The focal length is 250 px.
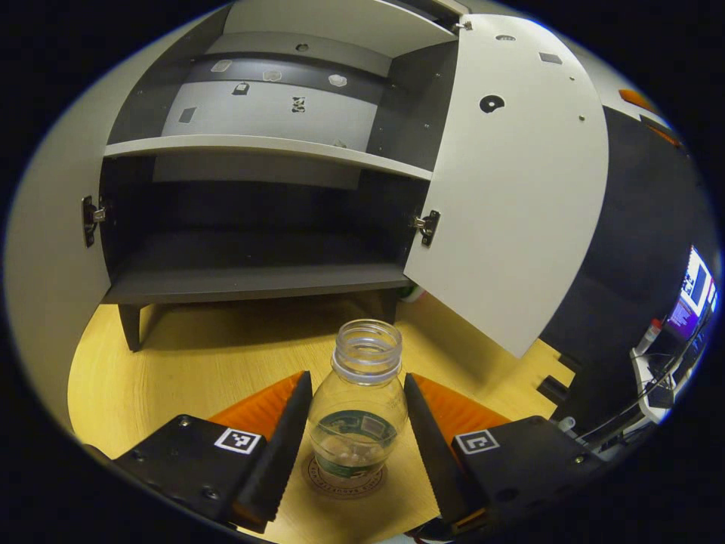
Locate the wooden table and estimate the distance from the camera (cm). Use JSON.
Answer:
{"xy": [201, 363], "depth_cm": 26.4}

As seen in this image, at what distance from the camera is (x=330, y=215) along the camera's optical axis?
53.1cm

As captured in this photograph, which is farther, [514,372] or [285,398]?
[514,372]

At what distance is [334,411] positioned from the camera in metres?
0.109

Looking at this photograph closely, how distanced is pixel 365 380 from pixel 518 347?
0.725ft

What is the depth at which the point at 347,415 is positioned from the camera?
0.107 m

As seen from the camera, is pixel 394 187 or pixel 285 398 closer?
pixel 285 398

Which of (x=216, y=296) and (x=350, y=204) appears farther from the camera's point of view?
(x=350, y=204)

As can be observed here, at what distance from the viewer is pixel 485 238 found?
26.7cm

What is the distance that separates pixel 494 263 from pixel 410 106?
40.3 centimetres

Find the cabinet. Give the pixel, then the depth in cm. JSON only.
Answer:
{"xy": [253, 280], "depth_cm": 27.8}

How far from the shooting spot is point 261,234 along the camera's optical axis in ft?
1.405

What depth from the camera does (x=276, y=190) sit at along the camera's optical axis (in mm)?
454

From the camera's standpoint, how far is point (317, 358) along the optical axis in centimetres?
33.0

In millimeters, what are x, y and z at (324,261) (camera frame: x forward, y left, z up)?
(368, 59, 19)

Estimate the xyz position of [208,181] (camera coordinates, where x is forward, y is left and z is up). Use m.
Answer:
(0.378, 0.307, 0.206)

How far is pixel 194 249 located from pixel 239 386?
0.249 metres

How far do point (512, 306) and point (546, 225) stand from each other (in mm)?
111

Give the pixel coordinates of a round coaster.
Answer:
(318, 478)

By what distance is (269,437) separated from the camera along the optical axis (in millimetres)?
71
